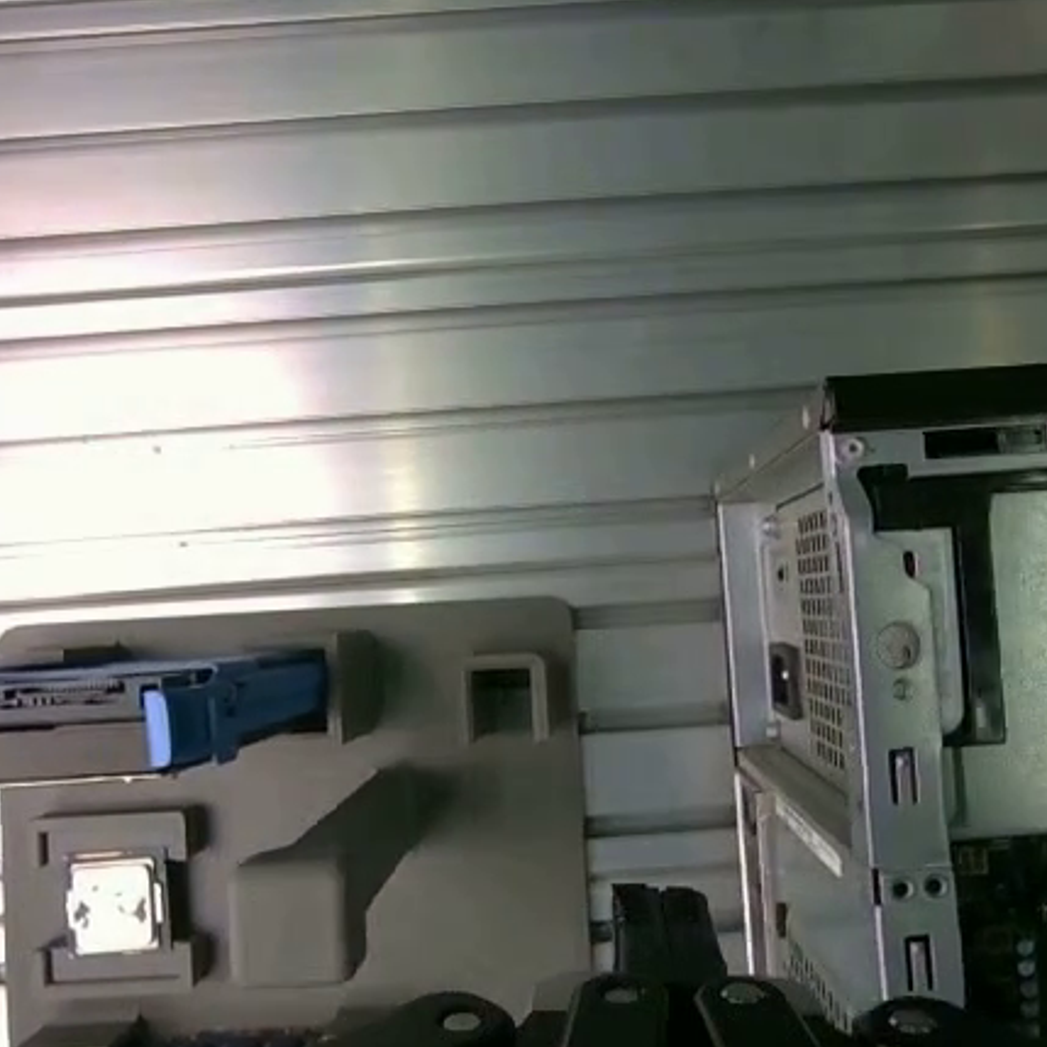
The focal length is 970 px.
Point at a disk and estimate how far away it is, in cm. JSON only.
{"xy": [42, 701], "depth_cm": 21.5}
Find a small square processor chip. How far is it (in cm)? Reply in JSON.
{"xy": [113, 906], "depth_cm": 34.5}
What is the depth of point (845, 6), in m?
0.381
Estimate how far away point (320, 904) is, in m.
0.222
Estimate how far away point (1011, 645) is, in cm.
21.3
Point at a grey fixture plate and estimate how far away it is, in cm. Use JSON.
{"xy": [528, 821], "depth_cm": 36.3}
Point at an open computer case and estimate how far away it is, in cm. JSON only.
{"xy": [848, 699], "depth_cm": 20.5}
